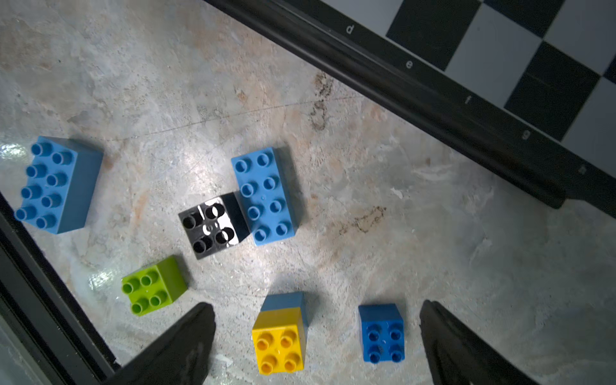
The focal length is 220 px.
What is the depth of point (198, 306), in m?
0.091
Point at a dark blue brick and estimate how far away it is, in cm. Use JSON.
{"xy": [383, 333], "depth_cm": 16.7}
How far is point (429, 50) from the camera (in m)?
0.126
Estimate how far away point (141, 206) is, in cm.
17.8
